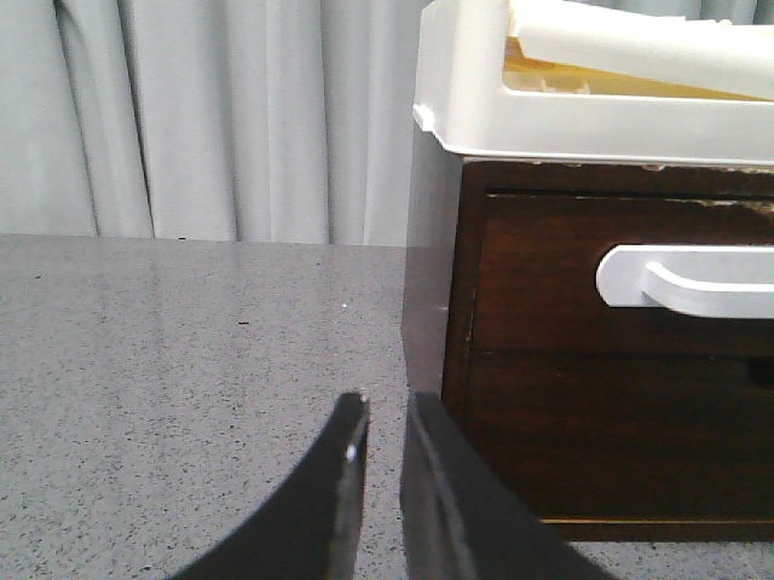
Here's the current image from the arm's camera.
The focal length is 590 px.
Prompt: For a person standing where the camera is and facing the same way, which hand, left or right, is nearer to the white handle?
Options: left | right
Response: right

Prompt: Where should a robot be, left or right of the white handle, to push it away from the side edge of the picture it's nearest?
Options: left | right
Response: right

